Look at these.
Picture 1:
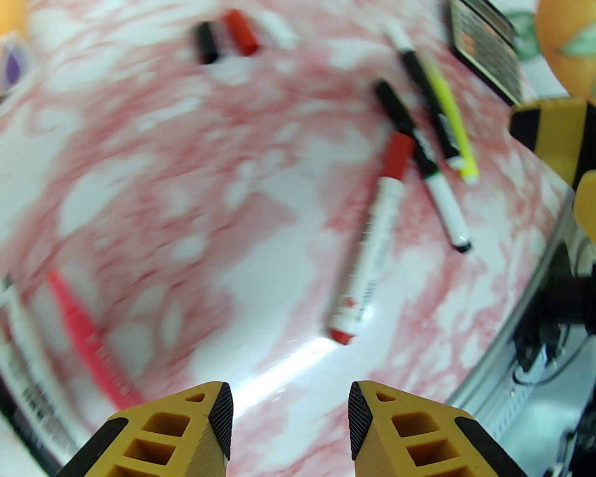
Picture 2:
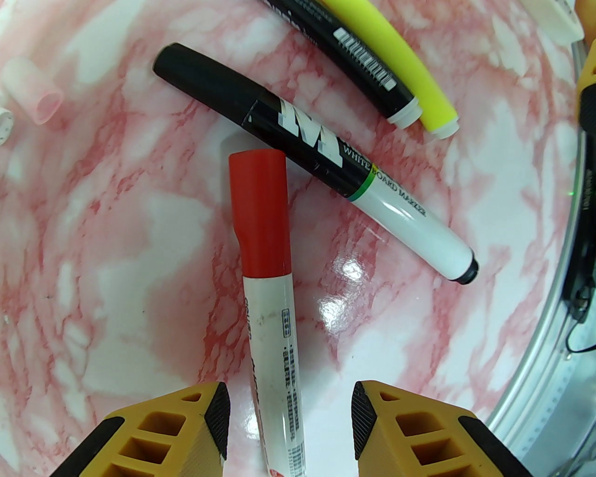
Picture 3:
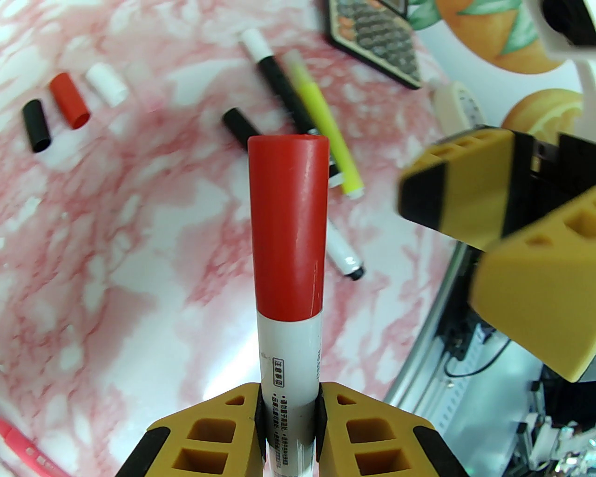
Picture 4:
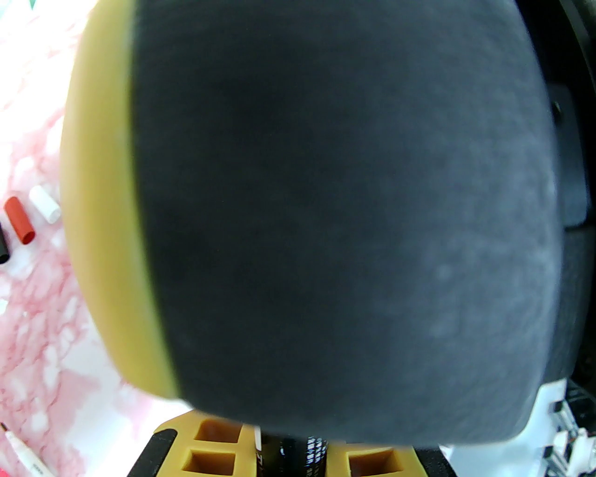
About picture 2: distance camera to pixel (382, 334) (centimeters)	12.0
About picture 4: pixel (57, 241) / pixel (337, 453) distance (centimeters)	22.5
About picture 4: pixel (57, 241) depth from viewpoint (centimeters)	18.2
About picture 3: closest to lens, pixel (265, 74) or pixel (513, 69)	pixel (265, 74)
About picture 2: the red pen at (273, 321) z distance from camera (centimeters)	9.3
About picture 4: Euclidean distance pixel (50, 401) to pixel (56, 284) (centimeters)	8.5
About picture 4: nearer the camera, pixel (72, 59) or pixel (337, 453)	pixel (337, 453)
